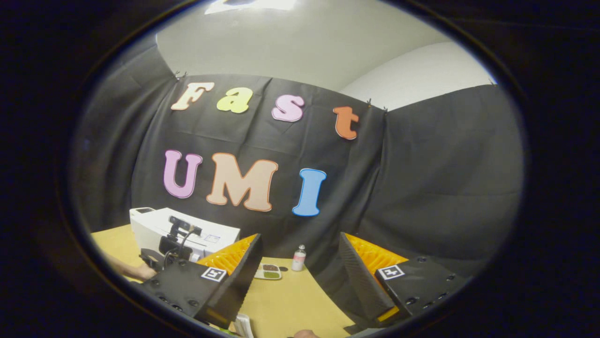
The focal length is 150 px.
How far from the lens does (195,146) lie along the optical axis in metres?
0.709

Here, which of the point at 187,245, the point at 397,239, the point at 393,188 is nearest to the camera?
the point at 187,245

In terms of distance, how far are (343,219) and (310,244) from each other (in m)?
0.263

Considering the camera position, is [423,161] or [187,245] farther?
[423,161]

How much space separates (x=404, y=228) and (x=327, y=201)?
0.471 m

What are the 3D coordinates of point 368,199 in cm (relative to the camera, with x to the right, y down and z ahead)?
(43.0, 19.7, 86.8)

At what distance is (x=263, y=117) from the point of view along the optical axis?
82.0cm

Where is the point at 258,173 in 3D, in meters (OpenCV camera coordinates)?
(-0.219, 0.013, 0.774)

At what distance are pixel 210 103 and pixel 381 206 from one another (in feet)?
4.175

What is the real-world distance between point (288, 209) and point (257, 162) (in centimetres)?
33.4

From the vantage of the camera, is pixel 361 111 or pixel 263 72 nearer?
pixel 361 111

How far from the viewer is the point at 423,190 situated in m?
0.548

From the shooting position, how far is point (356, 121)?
0.926 meters

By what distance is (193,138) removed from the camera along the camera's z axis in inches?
27.83

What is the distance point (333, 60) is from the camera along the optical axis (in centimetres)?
150.4

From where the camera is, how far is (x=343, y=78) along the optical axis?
184.4cm

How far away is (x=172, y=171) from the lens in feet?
2.077

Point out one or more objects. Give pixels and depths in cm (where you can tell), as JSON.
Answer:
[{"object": "small bottle", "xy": [298, 257], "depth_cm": 64.7}, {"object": "microwave oven", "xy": [146, 222]}, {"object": "food tray", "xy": [268, 271], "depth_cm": 58.4}]
